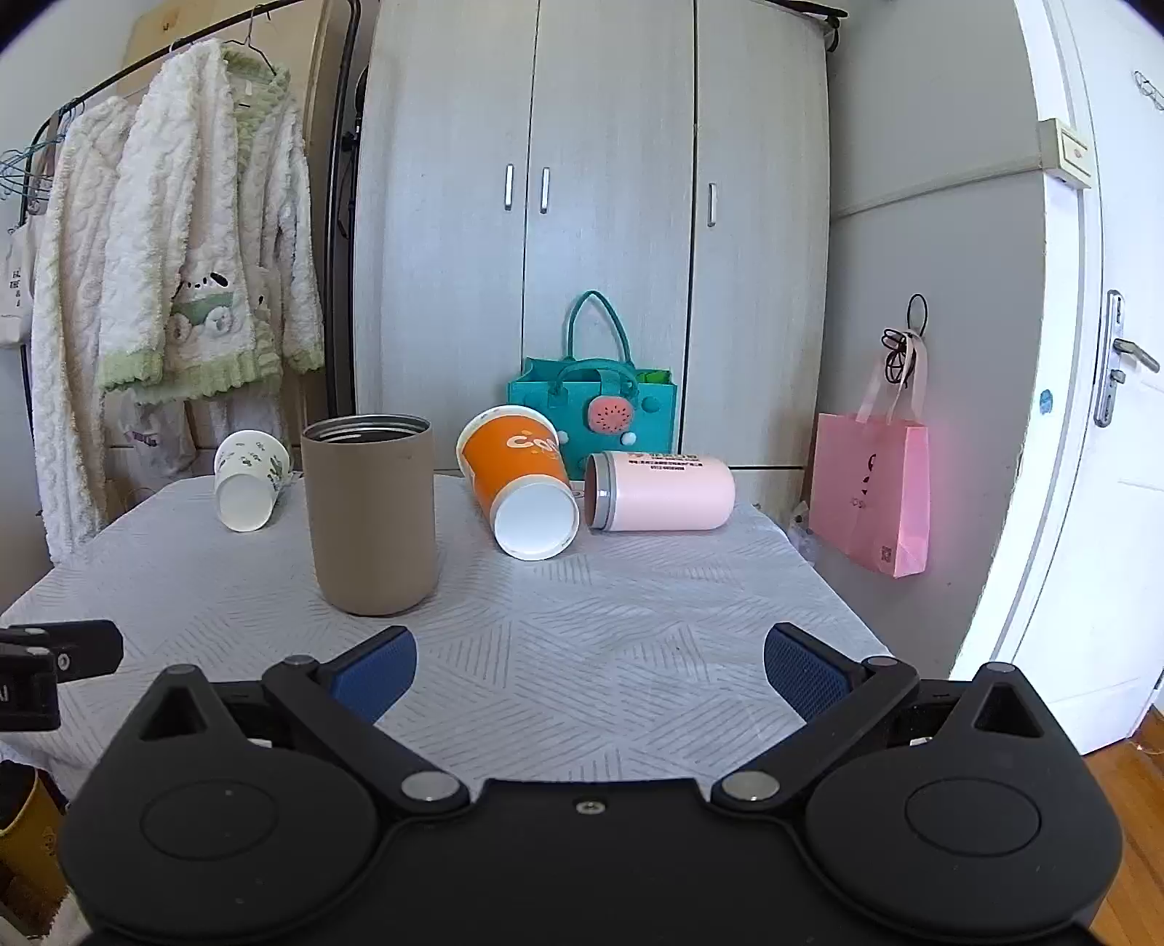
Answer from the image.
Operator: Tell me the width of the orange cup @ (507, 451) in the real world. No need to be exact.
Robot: Around 7cm.
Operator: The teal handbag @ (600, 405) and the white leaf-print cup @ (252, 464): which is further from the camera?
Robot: The teal handbag.
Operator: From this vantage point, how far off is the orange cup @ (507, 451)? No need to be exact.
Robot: Around 39cm.
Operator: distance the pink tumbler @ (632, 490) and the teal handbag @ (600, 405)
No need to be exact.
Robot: Around 54cm.
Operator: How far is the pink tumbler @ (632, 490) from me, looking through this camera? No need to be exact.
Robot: Around 40cm.
